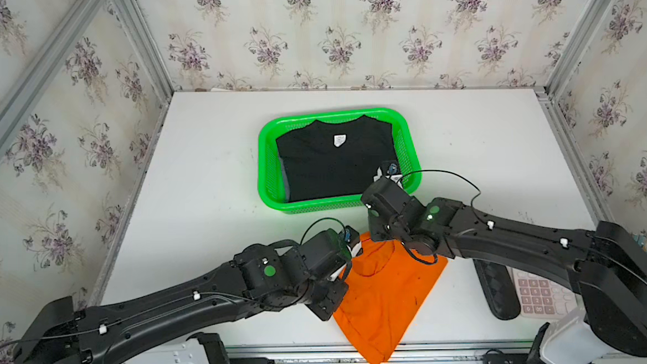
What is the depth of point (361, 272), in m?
0.843
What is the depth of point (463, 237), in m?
0.562
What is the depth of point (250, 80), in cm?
124.7
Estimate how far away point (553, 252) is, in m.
0.480
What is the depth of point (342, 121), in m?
1.057
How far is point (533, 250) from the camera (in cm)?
49.7
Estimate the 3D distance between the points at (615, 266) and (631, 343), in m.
0.085
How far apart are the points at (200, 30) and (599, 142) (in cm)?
112.1
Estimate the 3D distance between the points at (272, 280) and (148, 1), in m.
0.856
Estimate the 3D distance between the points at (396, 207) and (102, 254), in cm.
73.9
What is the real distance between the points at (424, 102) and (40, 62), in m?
0.938
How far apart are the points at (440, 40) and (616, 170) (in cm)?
56.3
